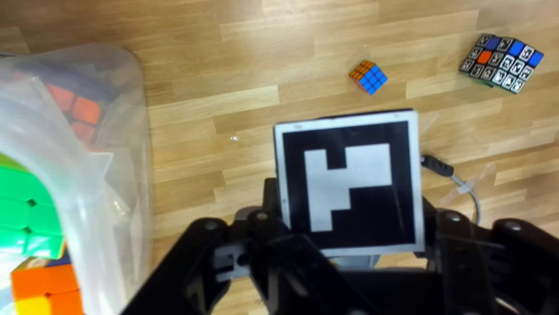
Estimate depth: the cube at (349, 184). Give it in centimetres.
12.1 cm.
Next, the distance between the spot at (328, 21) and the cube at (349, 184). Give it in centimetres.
32.4 cm.
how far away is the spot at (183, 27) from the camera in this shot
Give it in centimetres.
36.2 cm.
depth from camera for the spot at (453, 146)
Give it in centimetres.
51.7 cm.
